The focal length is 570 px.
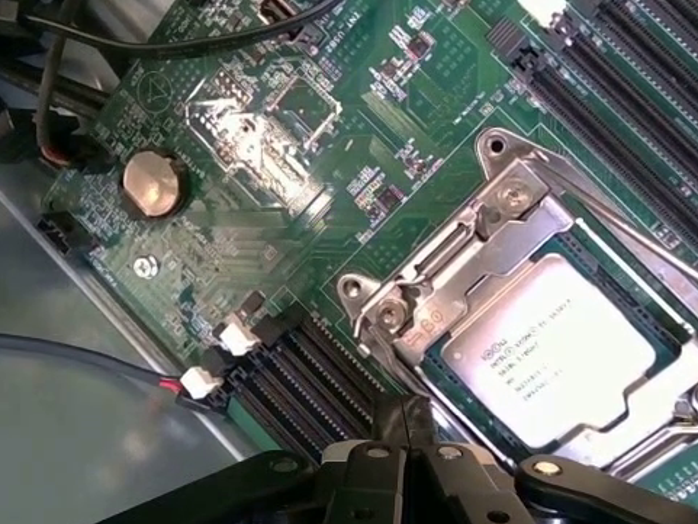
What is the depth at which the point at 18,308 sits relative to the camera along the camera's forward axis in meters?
0.165

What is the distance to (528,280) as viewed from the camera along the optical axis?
14.5 centimetres

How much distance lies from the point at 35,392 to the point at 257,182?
3.25 inches

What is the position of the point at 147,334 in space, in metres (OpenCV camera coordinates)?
(-0.067, 0.024, 0.191)

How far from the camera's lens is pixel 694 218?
134 millimetres

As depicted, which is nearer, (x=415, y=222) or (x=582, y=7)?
(x=582, y=7)

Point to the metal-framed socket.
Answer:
(501, 217)

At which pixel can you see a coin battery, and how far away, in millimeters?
[153,180], 175 millimeters

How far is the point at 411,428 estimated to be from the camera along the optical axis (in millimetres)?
125

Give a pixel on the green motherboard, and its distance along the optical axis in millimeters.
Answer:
(328, 121), 160 millimeters

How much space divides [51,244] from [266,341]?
0.086 meters

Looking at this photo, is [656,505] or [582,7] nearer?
[656,505]

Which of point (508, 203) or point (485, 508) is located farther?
point (508, 203)

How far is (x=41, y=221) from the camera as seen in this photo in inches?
7.22

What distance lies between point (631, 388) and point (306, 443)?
95 millimetres

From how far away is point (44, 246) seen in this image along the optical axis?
189 millimetres

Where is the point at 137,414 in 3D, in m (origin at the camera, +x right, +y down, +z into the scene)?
(-0.063, 0.045, 0.169)

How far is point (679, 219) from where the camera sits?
0.136m

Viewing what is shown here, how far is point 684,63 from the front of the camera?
5.12 inches

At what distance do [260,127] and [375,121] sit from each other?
0.113 feet

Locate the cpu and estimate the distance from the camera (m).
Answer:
(560, 346), 0.145 m
